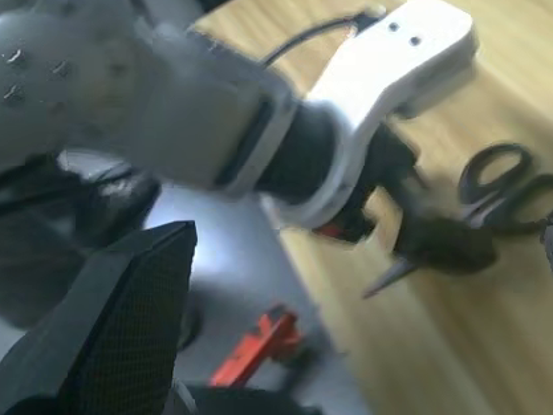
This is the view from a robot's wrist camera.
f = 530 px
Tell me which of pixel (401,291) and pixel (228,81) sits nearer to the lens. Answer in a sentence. Between pixel (401,291) and pixel (228,81), the one more in the foreground is pixel (228,81).
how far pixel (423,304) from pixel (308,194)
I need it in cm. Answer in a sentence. The actual distance between pixel (423,304) and pixel (308,194) is close to 11.9 cm.
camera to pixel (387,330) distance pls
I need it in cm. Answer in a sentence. Pixel (387,330) is at a depth of 31.6 cm.
